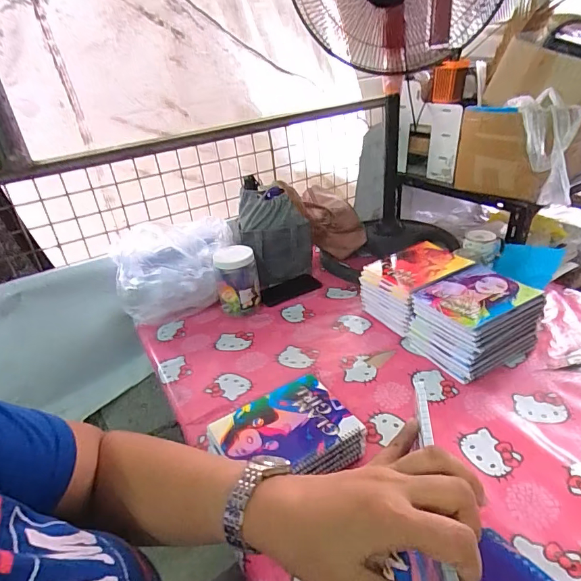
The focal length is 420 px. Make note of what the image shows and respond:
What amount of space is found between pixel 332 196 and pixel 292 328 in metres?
0.491

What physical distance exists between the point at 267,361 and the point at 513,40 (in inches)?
38.97

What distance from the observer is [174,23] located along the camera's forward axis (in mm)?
1246

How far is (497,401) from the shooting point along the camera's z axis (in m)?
0.717

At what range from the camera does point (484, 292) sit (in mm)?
817

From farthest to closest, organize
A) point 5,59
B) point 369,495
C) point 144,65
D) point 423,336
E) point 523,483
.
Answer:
point 144,65 → point 5,59 → point 423,336 → point 523,483 → point 369,495

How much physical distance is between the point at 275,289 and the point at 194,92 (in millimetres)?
629

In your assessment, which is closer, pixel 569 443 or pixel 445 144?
pixel 569 443

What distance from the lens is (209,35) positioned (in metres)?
1.290

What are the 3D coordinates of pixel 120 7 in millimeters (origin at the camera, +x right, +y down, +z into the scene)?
(-459, -765, 1126)

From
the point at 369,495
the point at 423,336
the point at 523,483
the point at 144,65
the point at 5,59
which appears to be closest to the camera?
the point at 369,495

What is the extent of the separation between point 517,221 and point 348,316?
0.519 metres

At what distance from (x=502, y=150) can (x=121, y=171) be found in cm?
95.1

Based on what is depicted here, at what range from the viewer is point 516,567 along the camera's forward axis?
353mm

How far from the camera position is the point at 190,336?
974mm

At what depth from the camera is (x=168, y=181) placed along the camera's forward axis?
1.058 m

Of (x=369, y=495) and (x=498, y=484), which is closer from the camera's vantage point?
(x=369, y=495)

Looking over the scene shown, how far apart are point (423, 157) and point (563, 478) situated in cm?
108.2

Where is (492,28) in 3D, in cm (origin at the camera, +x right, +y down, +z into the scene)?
(60.2, -78.1, 124.2)

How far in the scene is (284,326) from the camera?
0.965m

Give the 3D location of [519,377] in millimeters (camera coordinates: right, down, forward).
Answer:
(417, 158, 757)

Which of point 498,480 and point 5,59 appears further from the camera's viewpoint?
point 5,59

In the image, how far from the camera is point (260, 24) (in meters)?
1.525
